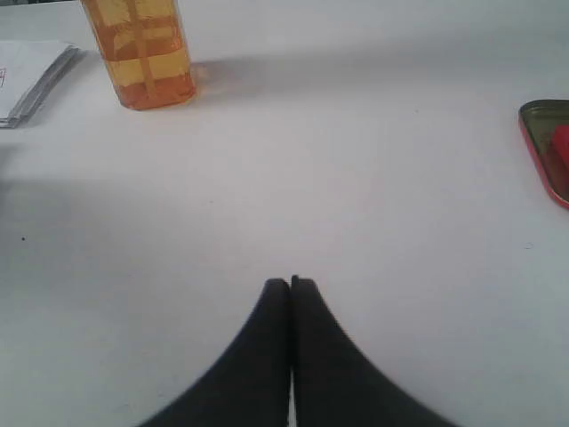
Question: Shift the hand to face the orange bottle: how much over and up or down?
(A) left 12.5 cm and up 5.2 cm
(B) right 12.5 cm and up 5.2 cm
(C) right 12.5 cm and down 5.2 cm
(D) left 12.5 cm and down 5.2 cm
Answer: A

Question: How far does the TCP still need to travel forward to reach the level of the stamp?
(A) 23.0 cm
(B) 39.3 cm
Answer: A

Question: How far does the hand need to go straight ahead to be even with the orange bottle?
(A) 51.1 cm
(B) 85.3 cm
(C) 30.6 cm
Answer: C

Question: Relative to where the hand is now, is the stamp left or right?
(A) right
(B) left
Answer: A

